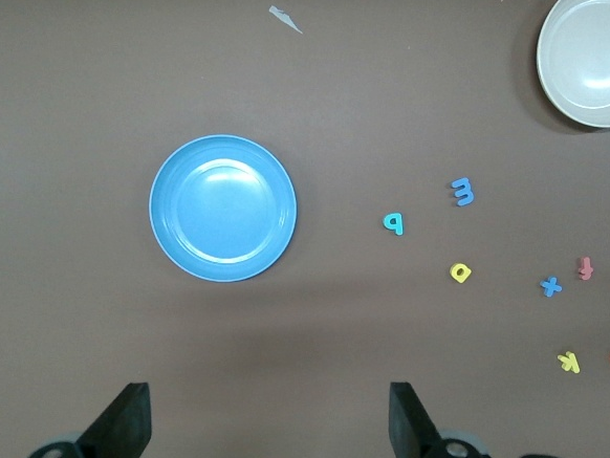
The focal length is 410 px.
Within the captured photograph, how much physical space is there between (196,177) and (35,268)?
0.27m

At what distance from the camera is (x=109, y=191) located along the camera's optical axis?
0.56m

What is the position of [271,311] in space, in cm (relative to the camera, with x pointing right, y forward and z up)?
(-4.8, 58.1, -11.9)

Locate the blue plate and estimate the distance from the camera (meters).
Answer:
(223,208), 0.559 meters

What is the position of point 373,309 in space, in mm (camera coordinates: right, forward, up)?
(99, 587, -117)

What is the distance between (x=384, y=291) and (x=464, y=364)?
6.50 inches

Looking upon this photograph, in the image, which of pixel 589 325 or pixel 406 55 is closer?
pixel 406 55

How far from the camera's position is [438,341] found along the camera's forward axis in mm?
594

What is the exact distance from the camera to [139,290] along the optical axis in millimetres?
570

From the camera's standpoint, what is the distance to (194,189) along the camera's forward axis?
555mm

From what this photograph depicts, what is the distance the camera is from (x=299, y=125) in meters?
0.56

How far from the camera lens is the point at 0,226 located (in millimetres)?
556

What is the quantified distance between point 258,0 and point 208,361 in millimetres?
507

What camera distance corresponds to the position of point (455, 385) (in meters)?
0.60

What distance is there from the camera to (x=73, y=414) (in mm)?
580

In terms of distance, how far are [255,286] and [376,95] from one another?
12.41 inches

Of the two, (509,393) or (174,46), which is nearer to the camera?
(174,46)
